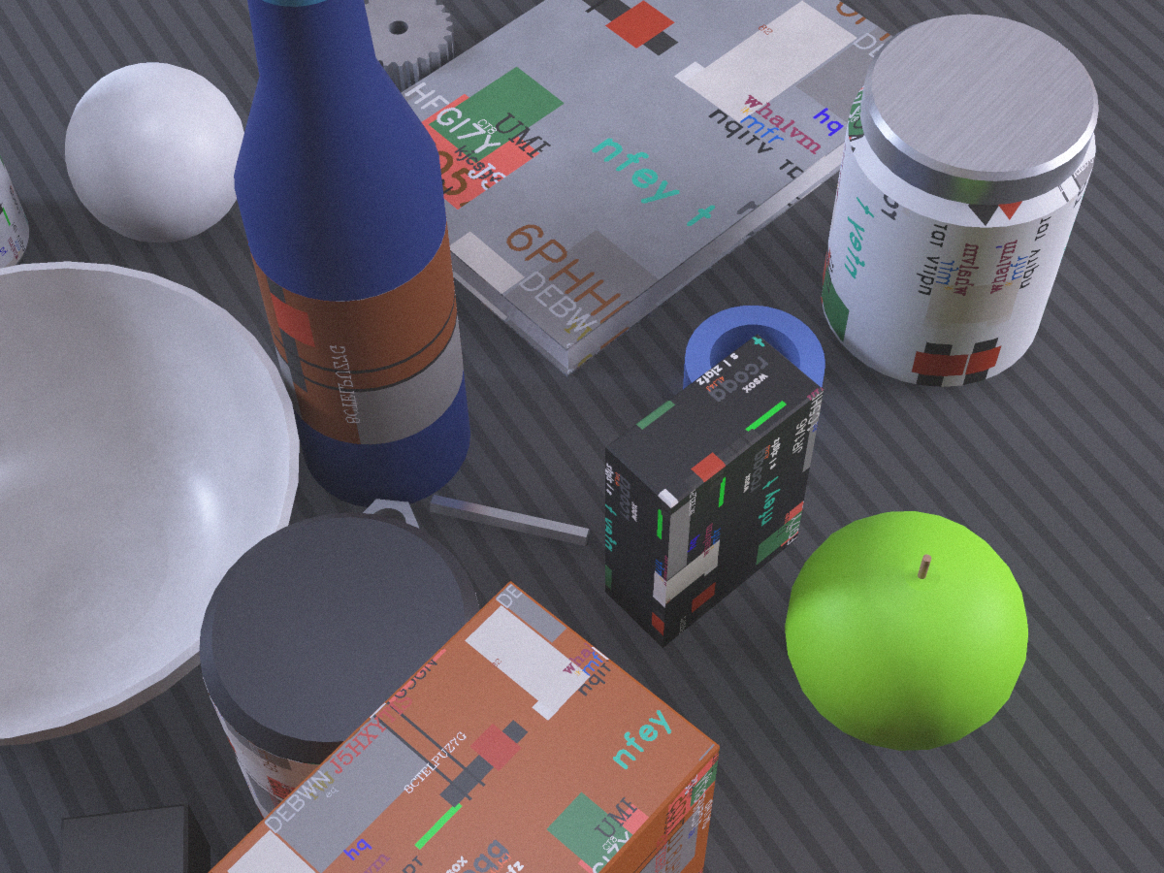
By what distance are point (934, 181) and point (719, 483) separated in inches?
4.78

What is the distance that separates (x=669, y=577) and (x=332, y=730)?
13.5 cm

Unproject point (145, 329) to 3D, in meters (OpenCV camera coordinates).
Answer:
(-0.150, -0.037, 0.598)

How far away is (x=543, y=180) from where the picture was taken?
0.665 meters

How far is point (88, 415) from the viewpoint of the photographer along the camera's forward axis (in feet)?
2.003

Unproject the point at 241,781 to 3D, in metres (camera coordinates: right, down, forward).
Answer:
(-0.107, 0.109, 0.547)

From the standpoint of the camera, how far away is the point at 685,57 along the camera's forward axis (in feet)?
2.302

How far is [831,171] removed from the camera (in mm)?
687

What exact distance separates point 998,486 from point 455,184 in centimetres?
23.2

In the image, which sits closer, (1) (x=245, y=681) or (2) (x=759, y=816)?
(1) (x=245, y=681)

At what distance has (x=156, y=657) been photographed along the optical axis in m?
0.559

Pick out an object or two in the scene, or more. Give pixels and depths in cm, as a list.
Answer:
- ball (154, 152): 62.0 cm

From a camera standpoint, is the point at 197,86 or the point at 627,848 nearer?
the point at 627,848

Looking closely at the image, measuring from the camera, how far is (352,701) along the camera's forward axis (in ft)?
1.447

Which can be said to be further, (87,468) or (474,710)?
(87,468)

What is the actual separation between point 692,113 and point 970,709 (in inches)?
11.05

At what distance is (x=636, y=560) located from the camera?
0.543 metres

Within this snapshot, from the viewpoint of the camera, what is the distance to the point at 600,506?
60.2 centimetres
